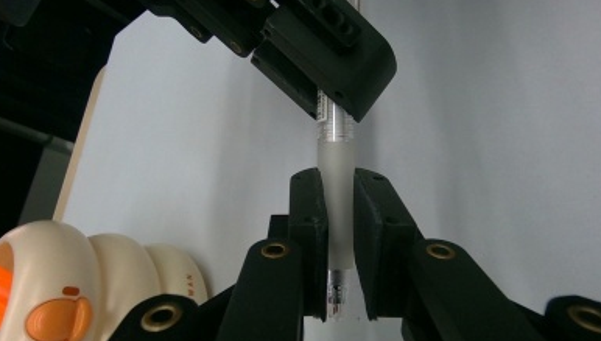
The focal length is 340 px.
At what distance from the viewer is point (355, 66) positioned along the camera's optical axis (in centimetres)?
8.7

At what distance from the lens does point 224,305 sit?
0.07 meters

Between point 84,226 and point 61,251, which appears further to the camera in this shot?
point 84,226

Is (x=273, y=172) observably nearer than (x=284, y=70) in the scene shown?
No

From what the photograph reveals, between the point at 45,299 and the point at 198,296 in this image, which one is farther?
the point at 198,296

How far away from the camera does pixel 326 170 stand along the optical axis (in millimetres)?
92

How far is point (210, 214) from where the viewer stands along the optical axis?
23.6 cm

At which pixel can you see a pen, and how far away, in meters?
[335, 165], 0.091 meters

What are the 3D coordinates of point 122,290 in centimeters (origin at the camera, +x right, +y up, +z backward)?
(-8.6, -5.8, -16.2)

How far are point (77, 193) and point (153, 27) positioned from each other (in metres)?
0.21

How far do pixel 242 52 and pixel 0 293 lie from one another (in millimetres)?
174

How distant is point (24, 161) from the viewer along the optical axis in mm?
1423

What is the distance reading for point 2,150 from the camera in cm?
138.2

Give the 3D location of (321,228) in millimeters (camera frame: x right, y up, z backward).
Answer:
(5, -13, -74)

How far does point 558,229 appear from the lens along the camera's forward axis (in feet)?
0.39

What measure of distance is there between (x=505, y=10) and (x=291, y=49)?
129mm

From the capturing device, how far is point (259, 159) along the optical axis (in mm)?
224

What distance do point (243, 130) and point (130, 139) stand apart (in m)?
0.17
